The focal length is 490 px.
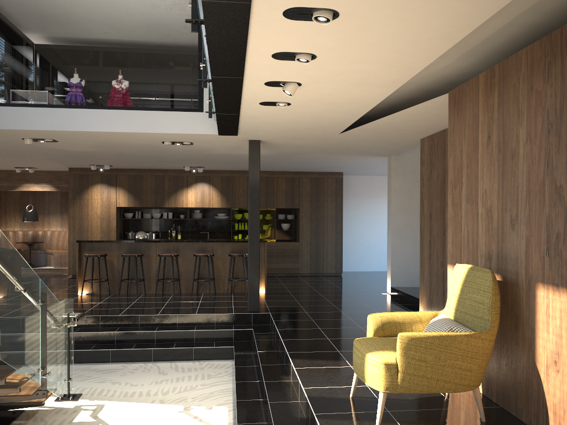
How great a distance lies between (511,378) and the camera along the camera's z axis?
3.67 m

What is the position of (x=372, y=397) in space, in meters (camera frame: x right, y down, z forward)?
(0.72, 1.45, 4.00)

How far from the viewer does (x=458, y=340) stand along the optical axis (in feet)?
11.1

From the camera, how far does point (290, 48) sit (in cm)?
357

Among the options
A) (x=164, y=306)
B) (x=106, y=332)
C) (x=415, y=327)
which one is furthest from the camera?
(x=164, y=306)

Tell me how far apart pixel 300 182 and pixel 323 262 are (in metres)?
2.14

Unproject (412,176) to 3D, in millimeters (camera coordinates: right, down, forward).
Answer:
(2492, -821, 9503)

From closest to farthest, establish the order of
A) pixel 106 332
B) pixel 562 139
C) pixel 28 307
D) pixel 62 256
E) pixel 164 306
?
pixel 562 139
pixel 28 307
pixel 106 332
pixel 164 306
pixel 62 256

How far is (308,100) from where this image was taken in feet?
16.9

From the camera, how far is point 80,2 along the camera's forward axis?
2730cm

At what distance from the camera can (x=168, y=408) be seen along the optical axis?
203 inches

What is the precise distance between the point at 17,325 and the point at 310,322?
12.5ft

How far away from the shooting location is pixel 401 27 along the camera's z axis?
318cm

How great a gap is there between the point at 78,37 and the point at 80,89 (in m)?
4.74

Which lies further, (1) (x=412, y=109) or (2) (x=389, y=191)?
(2) (x=389, y=191)

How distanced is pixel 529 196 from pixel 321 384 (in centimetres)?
229

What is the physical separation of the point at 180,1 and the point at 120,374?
932 inches

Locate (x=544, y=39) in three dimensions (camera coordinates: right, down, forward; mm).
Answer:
(1758, -1217, 3313)

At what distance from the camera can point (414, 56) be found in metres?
3.72

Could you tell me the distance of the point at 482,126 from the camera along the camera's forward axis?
13.5 ft

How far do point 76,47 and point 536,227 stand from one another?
1222 inches

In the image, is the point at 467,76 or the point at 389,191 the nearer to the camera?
the point at 467,76

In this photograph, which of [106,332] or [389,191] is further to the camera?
[389,191]
